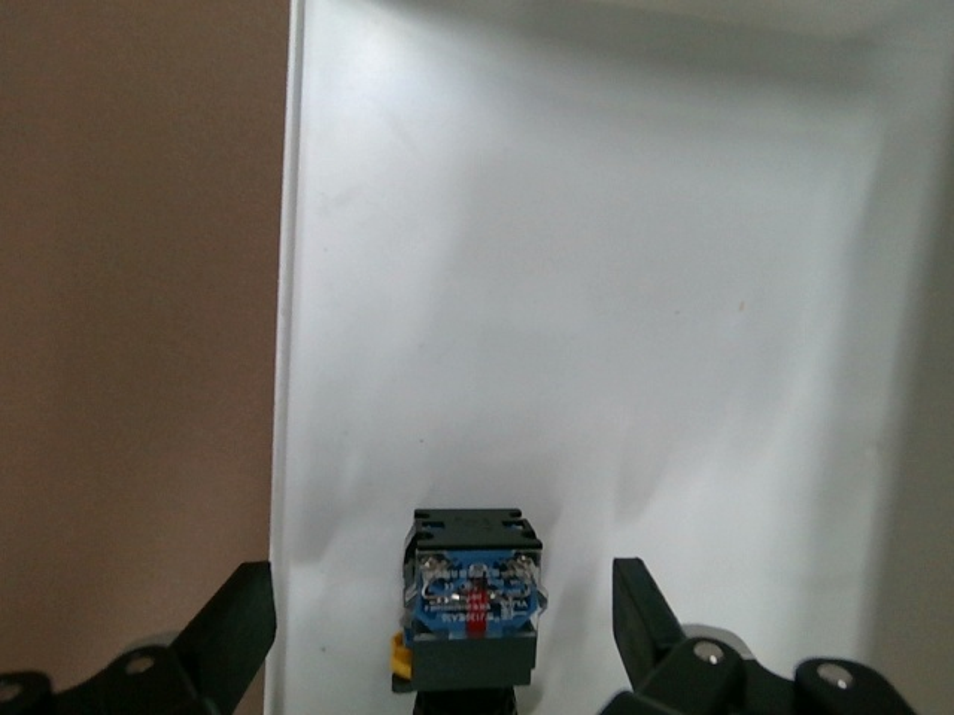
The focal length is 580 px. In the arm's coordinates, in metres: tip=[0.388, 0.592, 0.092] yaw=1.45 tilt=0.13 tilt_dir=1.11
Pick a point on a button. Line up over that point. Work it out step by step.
Button: pixel (473, 596)
Where the gripper would land: (442, 569)
Gap right in the image ~ 0.007 m
Gap up in the image ~ 0.003 m
Image right, in the arm's axes = (cos(yaw), sin(yaw)) = (cos(1.45), sin(1.45)) = (0.121, 0.993)
Image up, in the arm's axes = (-sin(yaw), cos(yaw)) = (-0.993, 0.121)
Move = gap right * image right + gap up * image up = 0.007 * (0.121, 0.993) + 0.003 * (-0.993, 0.121) = (-0.002, 0.007) m
Target = tip + move = (0.388, 0.592) + (-0.002, 0.007) = (0.386, 0.599) m
Distance to move = sqrt((-0.002)**2 + 0.007**2) = 0.007 m
Lined up to begin with (within 0.02 m)? 0.007 < 0.02, so yes
